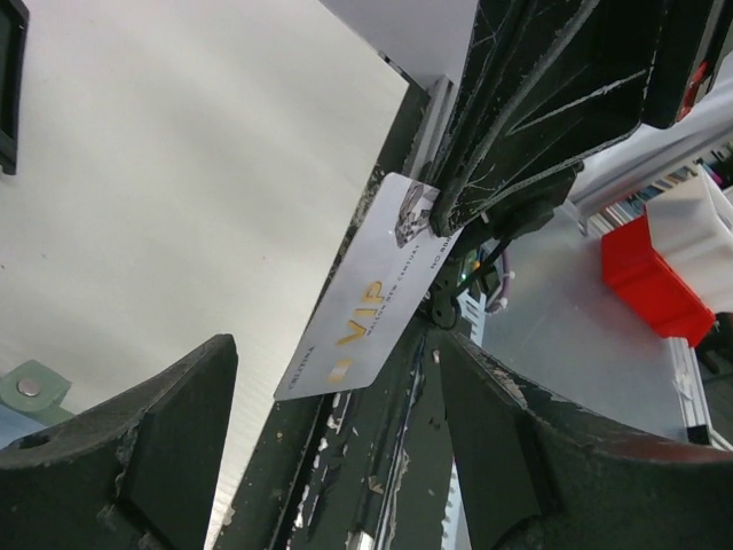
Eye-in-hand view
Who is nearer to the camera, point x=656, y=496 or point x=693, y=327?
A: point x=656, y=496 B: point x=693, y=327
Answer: A
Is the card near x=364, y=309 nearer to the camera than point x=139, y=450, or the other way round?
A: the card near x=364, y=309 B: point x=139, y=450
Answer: B
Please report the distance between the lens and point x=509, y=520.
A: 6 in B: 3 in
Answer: B
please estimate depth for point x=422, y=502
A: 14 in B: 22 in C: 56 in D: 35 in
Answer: A
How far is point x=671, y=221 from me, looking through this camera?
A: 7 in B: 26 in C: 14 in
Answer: B
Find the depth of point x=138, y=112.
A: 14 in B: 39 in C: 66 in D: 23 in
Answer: A
